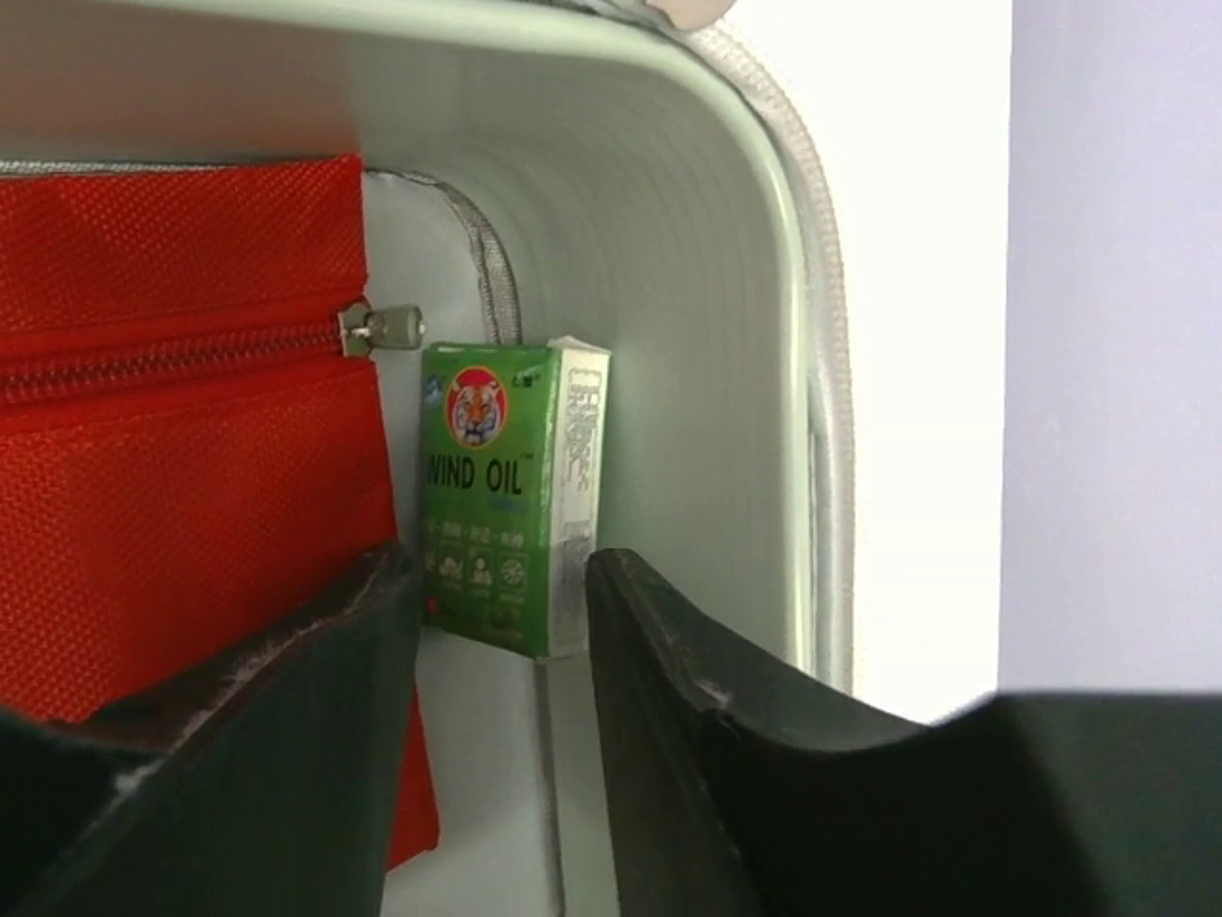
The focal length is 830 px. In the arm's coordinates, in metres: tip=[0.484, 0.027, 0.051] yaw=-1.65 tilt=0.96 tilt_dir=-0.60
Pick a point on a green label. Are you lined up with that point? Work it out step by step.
Green label: at (484, 383)
Where the gripper would land, going straight down: (501, 555)
Error right in the image ≈ -0.002 m
Error up in the image ≈ 0.031 m
Image right, in the arm's axes = (cos(yaw), sin(yaw)) = (cos(-1.65), sin(-1.65)) = (-0.079, -0.997)
Image up, in the arm's axes = (-sin(yaw), cos(yaw)) = (0.997, -0.079)
Move = error right · image right + error up · image up = -0.002 · (-0.079, -0.997) + 0.031 · (0.997, -0.079) = (0.031, 0.000) m
Goal = tip + move = (0.484, 0.027) + (0.031, 0.000) = (0.515, 0.027) m
Distance to move = √(0.031² + 0.000²) = 0.031 m
Lined up (within 0.02 m)? 0.031 ≥ 0.02, so no
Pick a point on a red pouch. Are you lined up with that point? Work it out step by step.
Red pouch: at (52, 476)
Where the gripper would land, going straight down: (501, 555)
Error right in the image ≈ -0.071 m
Error up in the image ≈ 0.018 m
Image right, in the arm's axes = (cos(yaw), sin(yaw)) = (cos(-1.65), sin(-1.65)) = (-0.079, -0.997)
Image up, in the arm's axes = (-sin(yaw), cos(yaw)) = (0.997, -0.079)
Move = error right · image right + error up · image up = -0.071 · (-0.079, -0.997) + 0.018 · (0.997, -0.079) = (0.024, 0.069) m
Goal = tip + move = (0.484, 0.027) + (0.024, 0.069) = (0.508, 0.096) m
Distance to move = √(0.024² + 0.069²) = 0.073 m
Lined up (within 0.02 m)? 0.073 ≥ 0.02, so no
